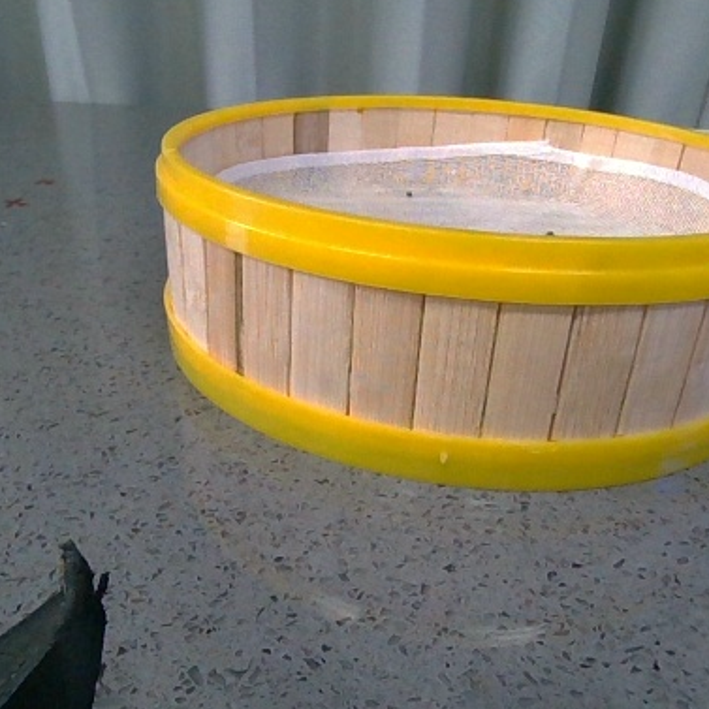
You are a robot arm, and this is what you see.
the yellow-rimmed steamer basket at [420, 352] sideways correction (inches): 0.4 right
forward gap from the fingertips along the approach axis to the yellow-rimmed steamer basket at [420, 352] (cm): 9.2
